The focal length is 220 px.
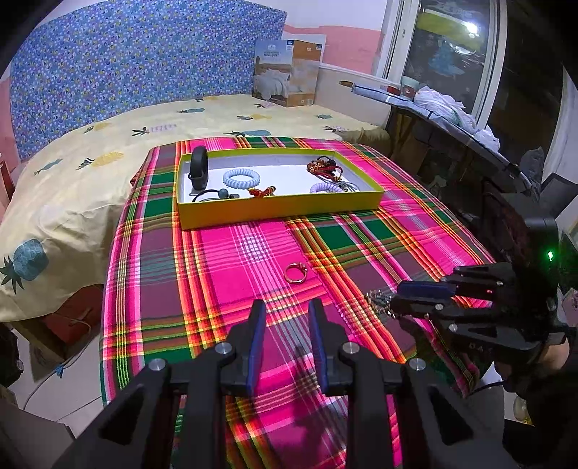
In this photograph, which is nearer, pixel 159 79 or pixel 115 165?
pixel 115 165

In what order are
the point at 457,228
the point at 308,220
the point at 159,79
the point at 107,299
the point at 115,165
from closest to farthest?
the point at 107,299
the point at 308,220
the point at 457,228
the point at 115,165
the point at 159,79

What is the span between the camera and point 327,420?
11.5 centimetres

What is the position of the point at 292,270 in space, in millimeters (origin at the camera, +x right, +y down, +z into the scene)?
(6, 22, 211)

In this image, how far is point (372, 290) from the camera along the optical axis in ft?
0.678

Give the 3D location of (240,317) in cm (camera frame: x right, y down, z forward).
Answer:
(-3.6, 5.5, 16.7)

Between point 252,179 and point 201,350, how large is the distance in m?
0.236

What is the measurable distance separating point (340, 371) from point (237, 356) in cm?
3.9

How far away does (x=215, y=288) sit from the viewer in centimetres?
18.2

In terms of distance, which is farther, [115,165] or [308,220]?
[115,165]

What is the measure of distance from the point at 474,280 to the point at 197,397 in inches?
9.01

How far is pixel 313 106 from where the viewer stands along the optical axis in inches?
55.94

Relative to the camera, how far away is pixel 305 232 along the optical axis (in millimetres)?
253

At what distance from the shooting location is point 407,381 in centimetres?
5.9

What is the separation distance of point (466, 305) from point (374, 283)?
0.463 ft

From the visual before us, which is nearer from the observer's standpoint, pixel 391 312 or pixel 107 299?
pixel 107 299

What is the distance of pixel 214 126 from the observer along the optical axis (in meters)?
0.774

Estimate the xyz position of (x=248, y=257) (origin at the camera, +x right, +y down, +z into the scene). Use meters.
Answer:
(-0.036, 0.009, 0.213)

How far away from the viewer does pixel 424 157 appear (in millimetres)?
1170

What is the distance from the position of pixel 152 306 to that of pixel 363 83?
1.633m

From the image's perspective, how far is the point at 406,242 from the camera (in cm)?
27.6

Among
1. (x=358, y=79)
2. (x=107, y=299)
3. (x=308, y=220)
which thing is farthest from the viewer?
(x=358, y=79)

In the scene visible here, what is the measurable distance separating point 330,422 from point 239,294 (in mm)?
125
